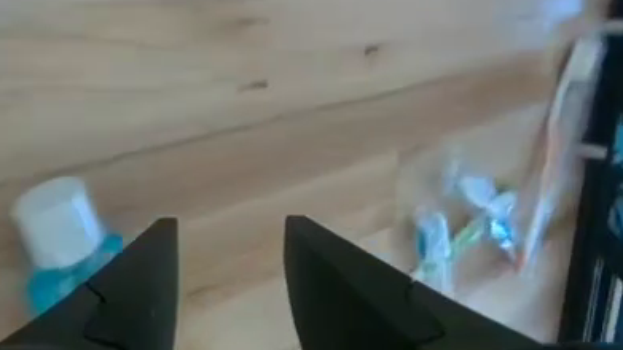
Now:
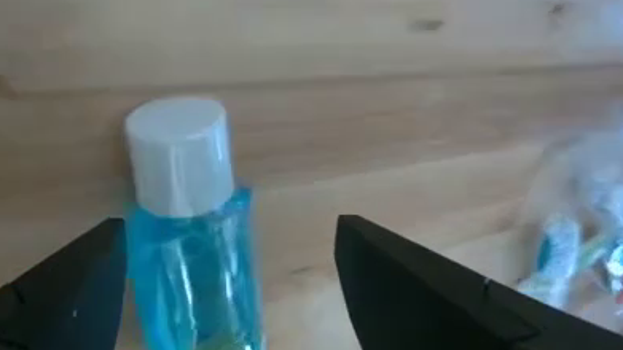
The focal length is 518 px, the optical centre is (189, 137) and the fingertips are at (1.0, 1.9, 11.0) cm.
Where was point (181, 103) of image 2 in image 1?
[55, 183]
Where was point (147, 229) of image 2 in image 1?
[40, 280]
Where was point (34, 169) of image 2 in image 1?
out of view
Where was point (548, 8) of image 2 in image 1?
[362, 52]
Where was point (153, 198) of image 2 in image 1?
[40, 256]
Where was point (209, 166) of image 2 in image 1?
[75, 225]
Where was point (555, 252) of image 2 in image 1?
[431, 241]
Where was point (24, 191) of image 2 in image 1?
out of view
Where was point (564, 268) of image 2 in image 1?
[442, 253]
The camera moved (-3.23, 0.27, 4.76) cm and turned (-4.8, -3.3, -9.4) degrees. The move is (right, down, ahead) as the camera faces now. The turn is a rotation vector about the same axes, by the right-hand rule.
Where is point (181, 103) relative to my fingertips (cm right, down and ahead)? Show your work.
In image 1: (55, 183)
Lens distortion: small
Corrected for the turn = (55, 183) rotated by (4.8, 3.3, 9.4) degrees = (84, 120)
Disparity in x = 84 - 181 = -97 px
Pixels from centre = 84 - 189 = -105 px
Depth = (focal length · move right - pixels from centre · move ahead) / disparity = (518 · (-3.23) - (-105) · 4.76) / (-97) = (-1673.14 - (-499.8)) / (-97) = -1173.34 / (-97) = 12.1 cm
Right of the camera = (x - centre x) · depth / focal length = (181 - 189) · 12.1 / 518 = -0.2 cm
Down from the camera = (y - centre y) · depth / focal length = (103 - 137) · 12.1 / 518 = -0.8 cm
Offset = (right, down, depth) - fingertips = (-0.2, -0.8, 12.1) - (1.0, 1.9, 11.0) = (-1.2, -2.7, 1.1) cm
If I closed now, would that point be between the fingertips? no
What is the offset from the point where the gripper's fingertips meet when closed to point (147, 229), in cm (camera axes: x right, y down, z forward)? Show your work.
In image 1: (40, 280)
Lens distortion: small
Corrected for the turn = (40, 280) rotated by (4.8, 3.3, 9.4) degrees = (57, 210)
Disparity in x = 57 - 147 = -90 px
Pixels from centre = 57 - 189 = -132 px
Depth = (focal length · move right - pixels from centre · move ahead) / disparity = (518 · (-3.23) - (-132) · 4.76) / (-90) = (-1673.14 - (-628.32)) / (-90) = -1044.82 / (-90) = 11.6 cm
Right of the camera = (x - centre x) · depth / focal length = (147 - 189) · 11.6 / 518 = -0.9 cm
Down from the camera = (y - centre y) · depth / focal length = (229 - 137) · 11.6 / 518 = 2.1 cm
Offset = (right, down, depth) - fingertips = (-0.9, 2.1, 11.6) - (1.0, 1.9, 11.0) = (-1.9, 0.2, 0.6) cm
If I closed now, would that point be between the fingertips? maybe
